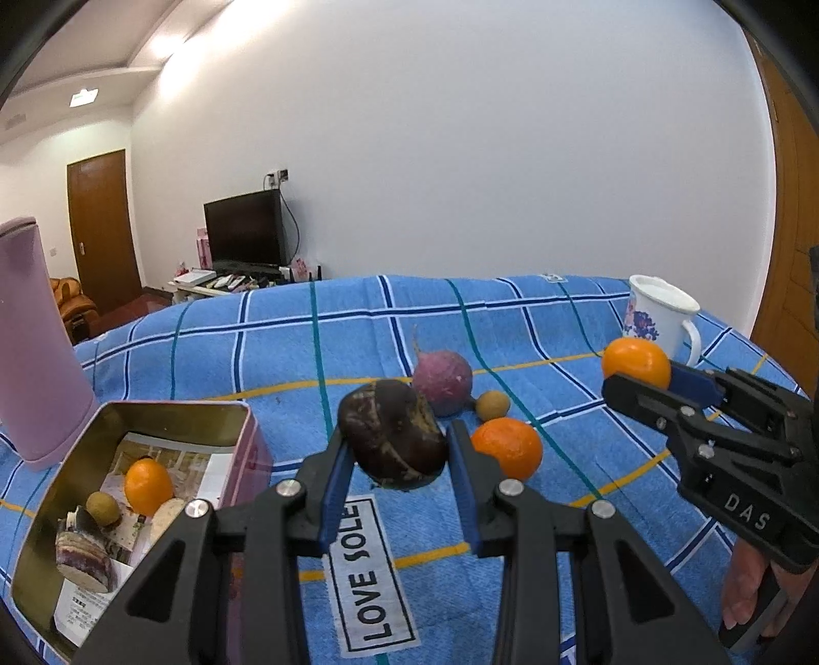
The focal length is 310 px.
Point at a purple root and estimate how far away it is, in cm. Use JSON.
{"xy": [442, 375], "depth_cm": 22.1}
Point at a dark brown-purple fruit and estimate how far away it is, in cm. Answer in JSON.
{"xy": [392, 435], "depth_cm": 9.5}
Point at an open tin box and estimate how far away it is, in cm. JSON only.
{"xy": [169, 409], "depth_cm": 17.6}
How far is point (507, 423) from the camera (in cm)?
18.6
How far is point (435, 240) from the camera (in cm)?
130.9
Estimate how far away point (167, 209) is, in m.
2.16
